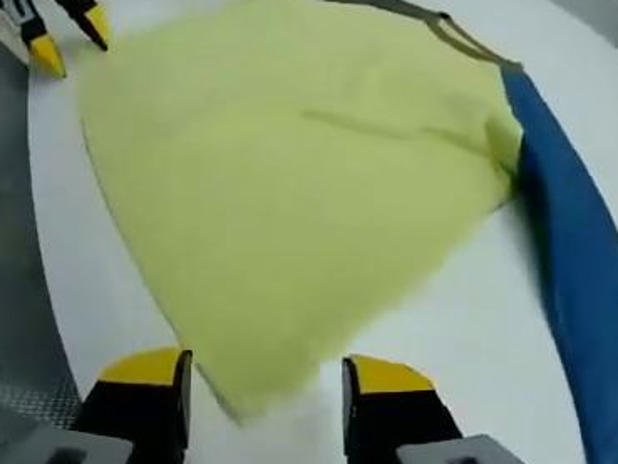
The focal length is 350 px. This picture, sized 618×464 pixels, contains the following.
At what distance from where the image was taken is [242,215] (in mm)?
189

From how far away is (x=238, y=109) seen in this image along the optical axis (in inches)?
9.34

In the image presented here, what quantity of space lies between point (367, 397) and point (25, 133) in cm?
31.7

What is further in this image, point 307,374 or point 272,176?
point 272,176

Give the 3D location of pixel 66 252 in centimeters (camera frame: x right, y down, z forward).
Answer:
(-13.3, 1.5, 16.3)

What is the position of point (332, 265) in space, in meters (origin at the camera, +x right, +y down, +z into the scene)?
(0.012, 0.017, 0.178)

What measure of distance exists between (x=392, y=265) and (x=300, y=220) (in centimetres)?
5.5

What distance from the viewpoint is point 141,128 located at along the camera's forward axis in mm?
220

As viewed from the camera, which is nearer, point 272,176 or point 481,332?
point 481,332

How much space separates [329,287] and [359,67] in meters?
0.203

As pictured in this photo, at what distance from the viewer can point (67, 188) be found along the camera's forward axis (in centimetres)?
18.6

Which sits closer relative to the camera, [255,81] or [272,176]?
[272,176]

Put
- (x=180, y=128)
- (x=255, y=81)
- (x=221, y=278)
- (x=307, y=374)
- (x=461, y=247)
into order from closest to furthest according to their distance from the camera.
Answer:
(x=307, y=374) < (x=221, y=278) < (x=461, y=247) < (x=180, y=128) < (x=255, y=81)

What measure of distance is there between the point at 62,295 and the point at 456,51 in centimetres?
41.1

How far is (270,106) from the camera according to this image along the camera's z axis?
24.2cm

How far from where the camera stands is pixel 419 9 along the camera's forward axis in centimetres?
38.7

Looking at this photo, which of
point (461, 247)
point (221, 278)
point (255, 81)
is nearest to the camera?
point (221, 278)

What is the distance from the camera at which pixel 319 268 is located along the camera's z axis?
17.6cm

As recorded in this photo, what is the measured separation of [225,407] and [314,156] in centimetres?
15.2

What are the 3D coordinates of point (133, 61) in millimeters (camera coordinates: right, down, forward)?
(-159, -156, 269)

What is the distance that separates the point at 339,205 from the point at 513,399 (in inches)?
5.77

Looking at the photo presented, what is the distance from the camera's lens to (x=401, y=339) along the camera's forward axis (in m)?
0.161

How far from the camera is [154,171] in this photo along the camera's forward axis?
199 mm
